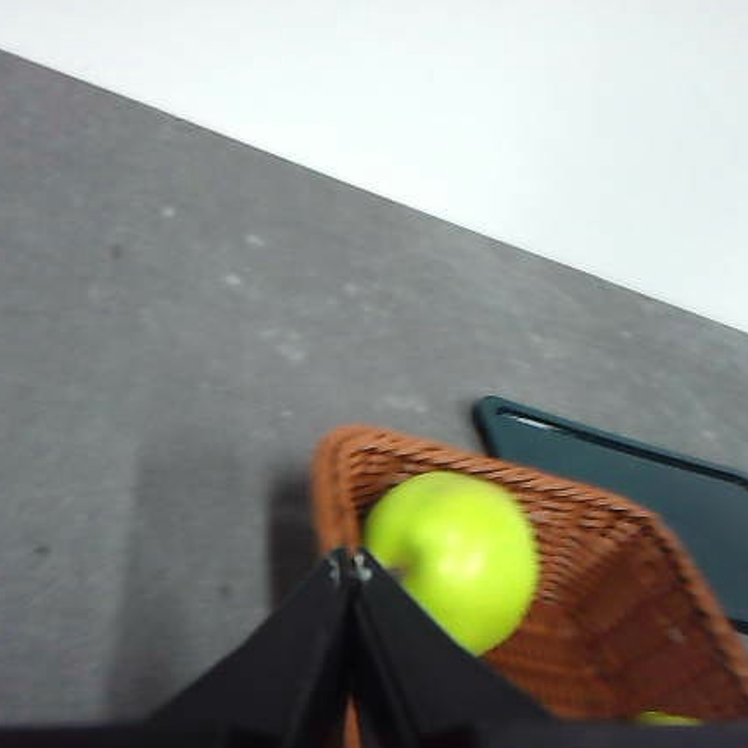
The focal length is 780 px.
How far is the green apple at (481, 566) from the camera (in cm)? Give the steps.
Real size: about 6.8 cm
Opposite edges: (399, 484), (527, 613)
Apparent size = sqrt((527 - 399)^2 + (613 - 484)^2) = 182 px
Distance from the camera = focal length * real size / apparent size = 780 * 6.8 / 182 = 29.1 cm
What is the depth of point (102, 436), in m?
0.36
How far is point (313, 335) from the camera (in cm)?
51.7
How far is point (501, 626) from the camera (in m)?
0.29
